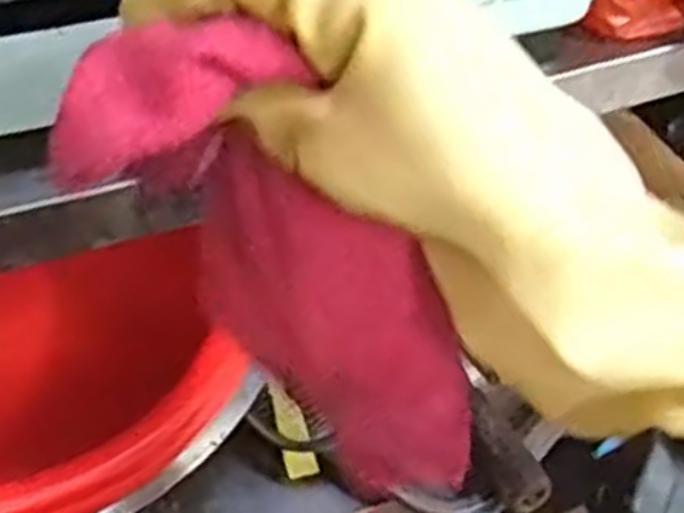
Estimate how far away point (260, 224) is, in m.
0.347
